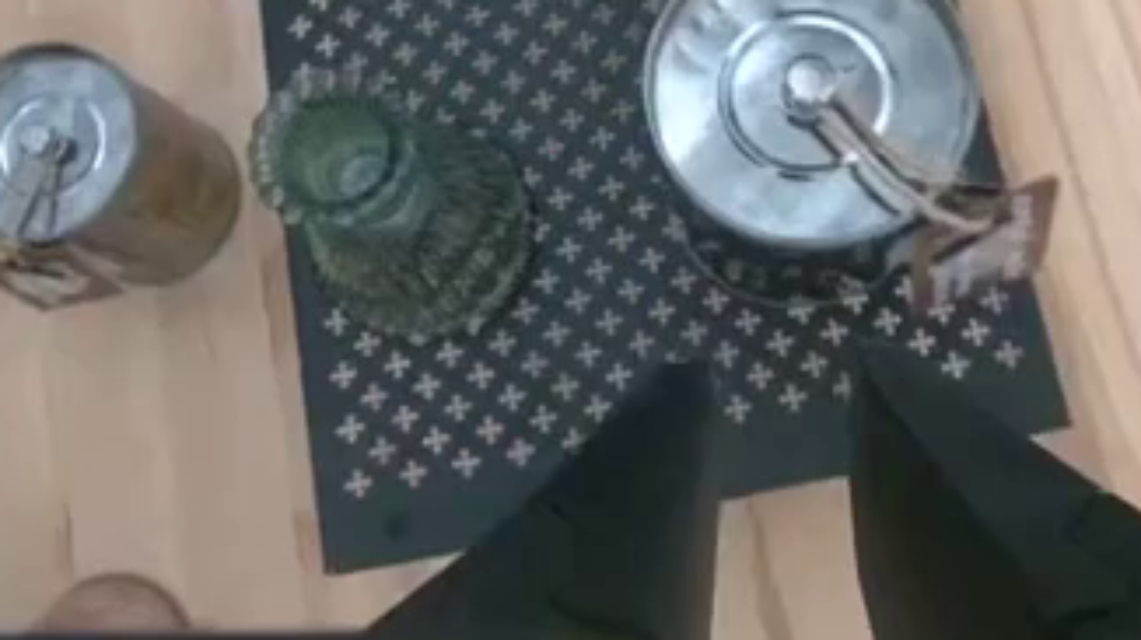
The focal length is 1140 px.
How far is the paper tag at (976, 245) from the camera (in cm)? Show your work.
True size ≈ 3.5 cm
Endpoints: (913, 270), (1050, 218)
Apparent size = √((1050 − 913)² + (270 − 218)²) = 147 px
Distance from the camera = focal length × true size / apparent size = 1140 × 3.5 / 147 = 27.1 cm
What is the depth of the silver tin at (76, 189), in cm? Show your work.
True size ≈ 7.0 cm
Endpoints: (36, 250), (144, 87)
Apparent size = √((144 − 36)² + (250 − 87)²) = 196 px
Distance from the camera = focal length × true size / apparent size = 1140 × 7.0 / 196 = 40.7 cm
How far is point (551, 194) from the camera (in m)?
0.345
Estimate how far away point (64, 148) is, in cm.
41.0
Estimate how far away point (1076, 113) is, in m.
0.483
